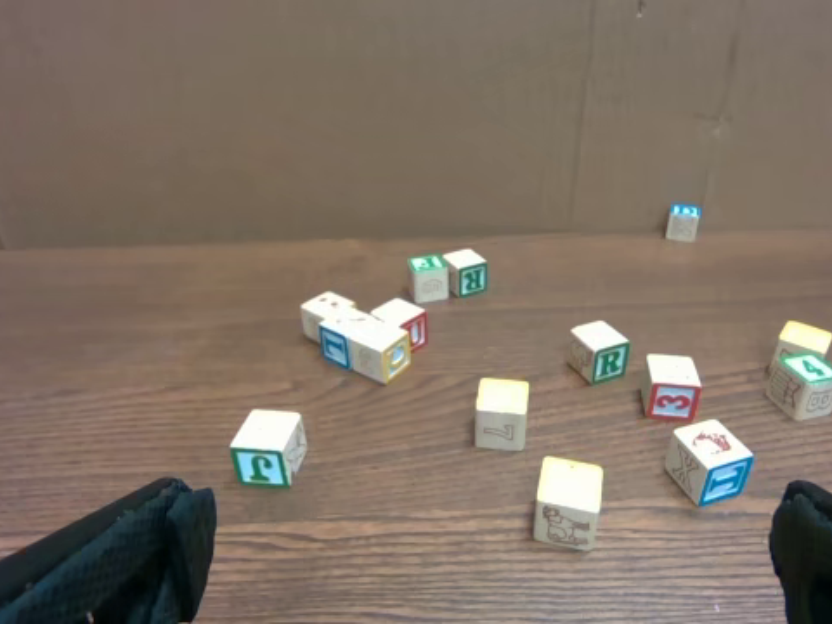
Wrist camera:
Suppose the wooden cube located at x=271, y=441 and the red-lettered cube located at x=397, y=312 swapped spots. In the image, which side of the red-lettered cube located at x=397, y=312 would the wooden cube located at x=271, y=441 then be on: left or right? Right.
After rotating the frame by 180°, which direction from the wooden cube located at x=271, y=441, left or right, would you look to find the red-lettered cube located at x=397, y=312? Left.
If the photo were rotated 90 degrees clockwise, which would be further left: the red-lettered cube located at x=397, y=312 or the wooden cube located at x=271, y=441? The wooden cube.
